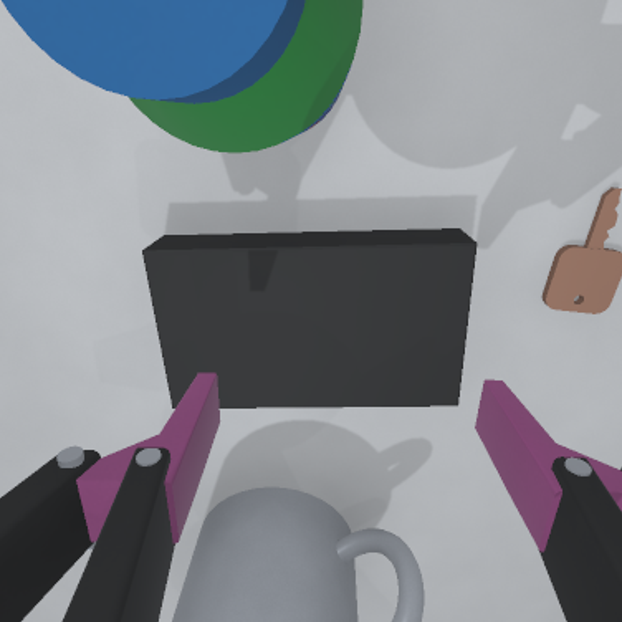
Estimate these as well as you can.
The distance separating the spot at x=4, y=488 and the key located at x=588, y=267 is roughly 29 centimeters.
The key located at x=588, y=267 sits 17 centimeters from the camera.
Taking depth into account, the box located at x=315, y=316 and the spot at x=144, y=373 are 9 centimeters apart.
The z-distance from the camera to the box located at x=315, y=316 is 16 centimeters.
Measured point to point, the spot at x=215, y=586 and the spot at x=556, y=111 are 22 centimeters apart.
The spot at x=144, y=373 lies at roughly 20 centimeters from the camera.
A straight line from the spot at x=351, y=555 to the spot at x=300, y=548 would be 3 centimeters long.
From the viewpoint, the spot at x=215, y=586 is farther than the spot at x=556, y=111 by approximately 3 centimeters.
